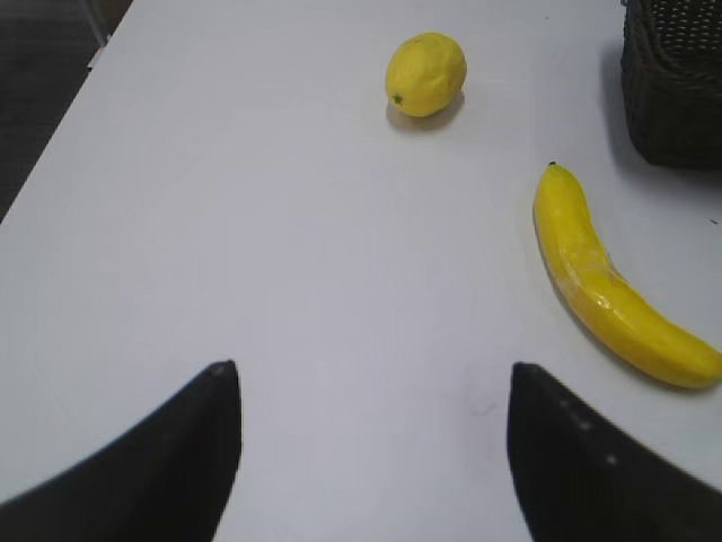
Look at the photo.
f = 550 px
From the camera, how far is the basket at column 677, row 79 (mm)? 398 millimetres
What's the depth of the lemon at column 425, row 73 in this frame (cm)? 44.8 centimetres
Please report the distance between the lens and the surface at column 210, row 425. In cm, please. 9.9 centimetres
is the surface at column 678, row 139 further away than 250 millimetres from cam yes
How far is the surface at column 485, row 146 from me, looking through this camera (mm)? 512 millimetres
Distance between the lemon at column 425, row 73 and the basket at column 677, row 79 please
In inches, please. 7.2 inches
